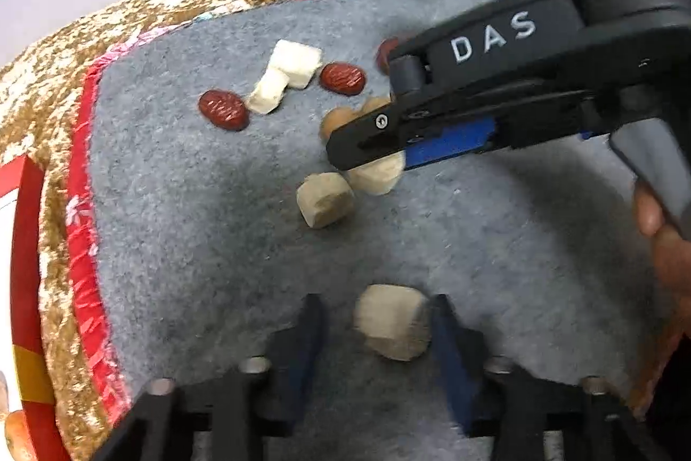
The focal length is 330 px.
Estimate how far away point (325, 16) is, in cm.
21.2
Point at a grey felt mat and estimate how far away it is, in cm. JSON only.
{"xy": [194, 230], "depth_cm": 13.0}
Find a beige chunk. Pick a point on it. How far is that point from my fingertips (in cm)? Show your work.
Where the fingertips would meet: at (375, 303), depth ≈ 13.1 cm
Beige chunk: at (392, 328), depth ≈ 11.4 cm
Forward = object depth − fingertip depth = 11.4 − 13.1 = -1.7 cm
Right of the fingertips ≈ 0.6 cm
Down from the fingertips ≈ 0.5 cm
Total distance = √(forward² + right² + down²) = √((-1.7)² + 0.6² + 0.5²) = 1.9 cm
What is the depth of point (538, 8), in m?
0.052
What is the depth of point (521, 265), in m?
0.145
